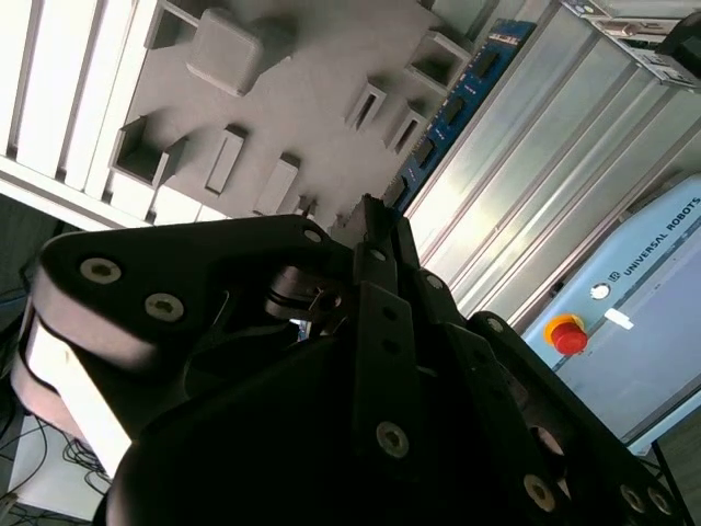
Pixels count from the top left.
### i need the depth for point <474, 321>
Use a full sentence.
The estimated depth of point <474, 321> from the camera is 12.2 centimetres.

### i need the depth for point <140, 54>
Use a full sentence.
The estimated depth of point <140, 54> from the camera is 31.8 centimetres.

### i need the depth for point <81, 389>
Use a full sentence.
The estimated depth of point <81, 389> from the camera is 6.9 centimetres.

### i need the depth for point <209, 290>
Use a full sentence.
The estimated depth of point <209, 290> from the camera is 8.2 centimetres.

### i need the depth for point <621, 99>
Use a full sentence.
The estimated depth of point <621, 99> from the camera is 33.4 centimetres.

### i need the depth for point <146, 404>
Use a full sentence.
The estimated depth of point <146, 404> from the camera is 6.7 centimetres.

